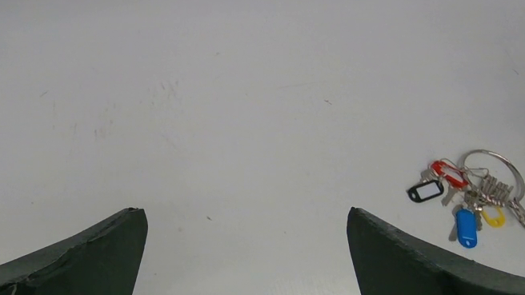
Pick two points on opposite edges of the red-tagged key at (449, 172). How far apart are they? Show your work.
Actual span ≈ 4.7 cm
Endpoints: (434, 161), (466, 185)
Span in pixels = √((466 - 434)² + (185 - 161)²) = 40 px
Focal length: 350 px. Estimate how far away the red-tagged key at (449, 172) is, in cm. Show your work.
Distance = focal length · actual span / span in pixels = 350 · 4.7 / 40 = 41.1 cm
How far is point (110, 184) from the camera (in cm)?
41.6
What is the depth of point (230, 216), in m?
0.402
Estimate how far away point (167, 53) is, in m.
0.508
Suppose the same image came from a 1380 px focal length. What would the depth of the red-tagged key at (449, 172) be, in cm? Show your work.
Distance = focal length · actual span / span in pixels = 1380 · 4.7 / 40 = 162.2 cm
